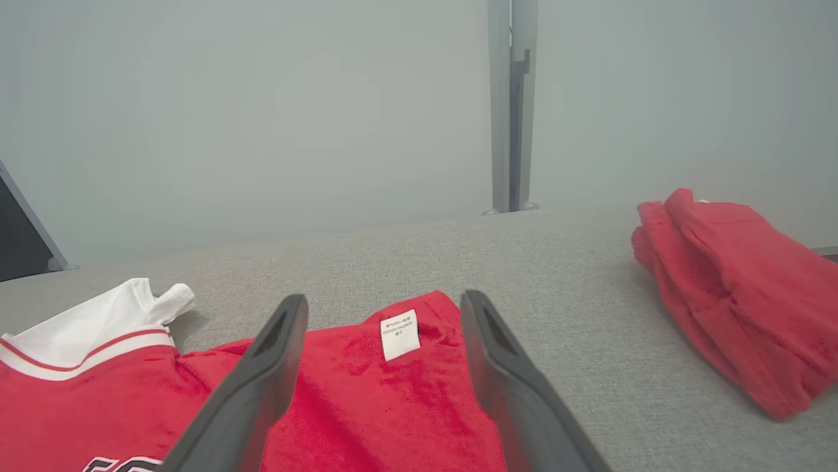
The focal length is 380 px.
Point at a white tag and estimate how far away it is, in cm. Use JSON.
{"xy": [400, 338], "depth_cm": 24.3}
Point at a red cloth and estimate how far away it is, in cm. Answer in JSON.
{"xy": [768, 306], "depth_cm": 18.2}
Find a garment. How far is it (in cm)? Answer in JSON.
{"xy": [71, 404], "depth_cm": 24.4}
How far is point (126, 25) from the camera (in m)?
0.59
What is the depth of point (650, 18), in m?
0.55
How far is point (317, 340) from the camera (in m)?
0.26
